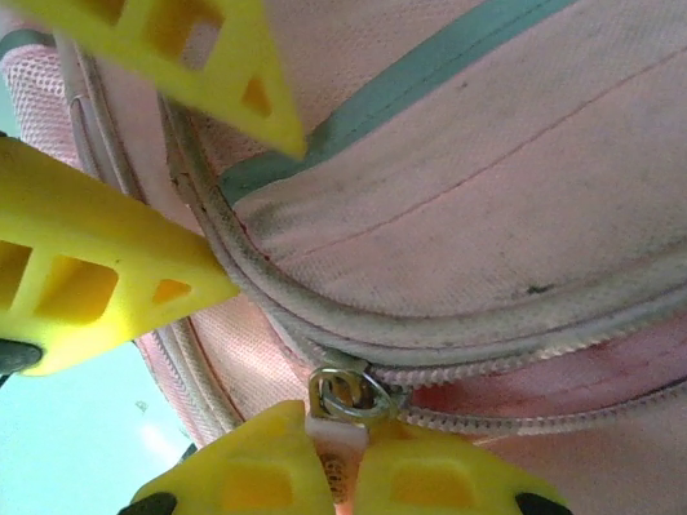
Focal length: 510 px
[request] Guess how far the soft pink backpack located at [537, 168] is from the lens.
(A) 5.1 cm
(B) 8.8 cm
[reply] (B)
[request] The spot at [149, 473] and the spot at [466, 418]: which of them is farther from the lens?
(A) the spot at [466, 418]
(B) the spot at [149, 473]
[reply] (B)
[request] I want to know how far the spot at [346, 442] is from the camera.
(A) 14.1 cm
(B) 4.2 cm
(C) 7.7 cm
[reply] (C)
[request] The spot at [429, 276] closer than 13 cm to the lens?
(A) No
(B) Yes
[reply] (B)
